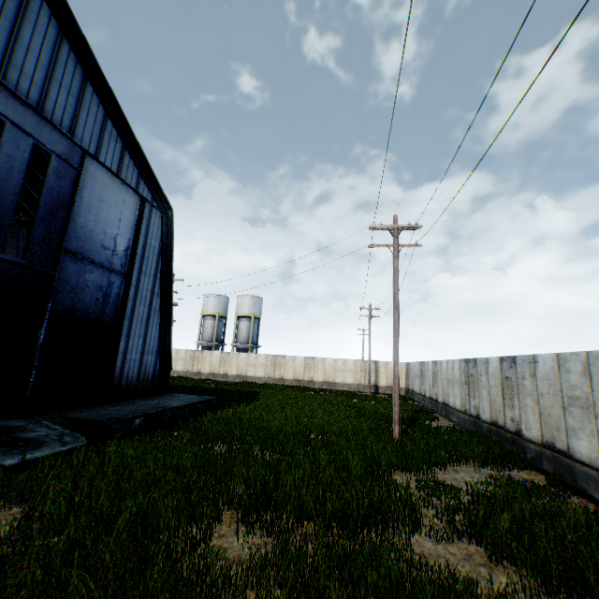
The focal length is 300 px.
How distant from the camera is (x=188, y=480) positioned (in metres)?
7.02

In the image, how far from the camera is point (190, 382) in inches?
1232

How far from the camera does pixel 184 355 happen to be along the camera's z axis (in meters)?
39.6

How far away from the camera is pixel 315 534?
201 inches

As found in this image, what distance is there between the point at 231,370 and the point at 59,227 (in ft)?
95.3

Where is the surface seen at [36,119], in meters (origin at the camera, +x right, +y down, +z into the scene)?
(-9.32, -6.40, 10.63)

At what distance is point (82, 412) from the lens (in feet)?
37.2

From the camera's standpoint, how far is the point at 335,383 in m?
35.6

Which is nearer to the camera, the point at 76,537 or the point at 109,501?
the point at 76,537

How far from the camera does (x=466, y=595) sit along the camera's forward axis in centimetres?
393

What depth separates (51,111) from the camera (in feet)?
37.0

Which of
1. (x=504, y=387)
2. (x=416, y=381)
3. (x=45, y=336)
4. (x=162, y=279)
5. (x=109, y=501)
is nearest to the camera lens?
(x=109, y=501)

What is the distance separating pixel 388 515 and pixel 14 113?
1576cm

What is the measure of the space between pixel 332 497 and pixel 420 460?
180 inches

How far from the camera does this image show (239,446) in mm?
9617

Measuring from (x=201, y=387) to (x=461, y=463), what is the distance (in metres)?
20.2

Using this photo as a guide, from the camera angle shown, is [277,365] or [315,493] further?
[277,365]

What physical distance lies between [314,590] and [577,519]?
544cm

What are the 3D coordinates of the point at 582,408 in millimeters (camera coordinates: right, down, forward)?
(7562, 2912, 8000)

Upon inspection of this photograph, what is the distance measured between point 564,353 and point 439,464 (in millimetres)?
5048

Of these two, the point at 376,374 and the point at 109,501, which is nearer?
the point at 109,501

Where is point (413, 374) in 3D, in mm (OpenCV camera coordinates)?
(11474, 7602, 30219)

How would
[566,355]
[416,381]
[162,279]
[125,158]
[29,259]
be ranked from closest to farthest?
[566,355] < [29,259] < [125,158] < [162,279] < [416,381]
